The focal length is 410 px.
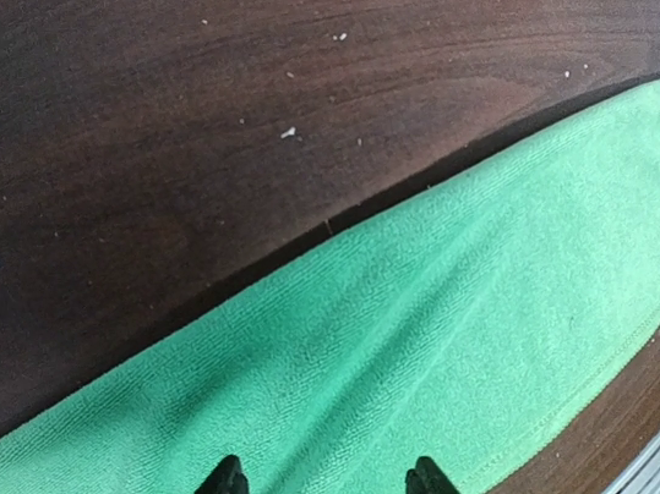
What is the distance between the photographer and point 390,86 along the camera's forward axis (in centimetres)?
15.8

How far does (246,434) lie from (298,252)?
7.1 cm

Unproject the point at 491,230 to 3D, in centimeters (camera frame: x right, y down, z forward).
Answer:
(6.9, -0.7, 16.6)

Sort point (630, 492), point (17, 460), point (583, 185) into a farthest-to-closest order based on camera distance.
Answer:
point (630, 492) → point (583, 185) → point (17, 460)

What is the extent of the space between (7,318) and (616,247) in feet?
0.961

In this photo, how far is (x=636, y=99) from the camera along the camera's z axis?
0.680 ft

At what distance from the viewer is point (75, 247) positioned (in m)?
0.127

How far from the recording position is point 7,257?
119 millimetres

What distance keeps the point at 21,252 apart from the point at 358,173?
0.130 metres

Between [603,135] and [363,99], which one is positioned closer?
[363,99]

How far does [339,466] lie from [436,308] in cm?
7.4

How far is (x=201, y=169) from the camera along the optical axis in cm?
13.9

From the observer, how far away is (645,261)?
20.6 cm

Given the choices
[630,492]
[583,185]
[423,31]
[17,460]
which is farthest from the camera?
[630,492]

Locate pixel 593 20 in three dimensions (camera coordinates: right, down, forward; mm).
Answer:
(167, -145, 198)

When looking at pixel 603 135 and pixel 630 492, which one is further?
pixel 630 492

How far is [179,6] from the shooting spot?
0.440ft

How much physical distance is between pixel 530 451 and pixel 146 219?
0.215 meters

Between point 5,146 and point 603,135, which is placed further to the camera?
point 603,135

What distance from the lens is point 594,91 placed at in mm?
196

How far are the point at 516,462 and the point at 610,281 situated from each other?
0.366 ft

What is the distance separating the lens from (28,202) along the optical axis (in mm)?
121

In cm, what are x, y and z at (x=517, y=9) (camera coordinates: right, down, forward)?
(9.9, -12.7, 17.9)
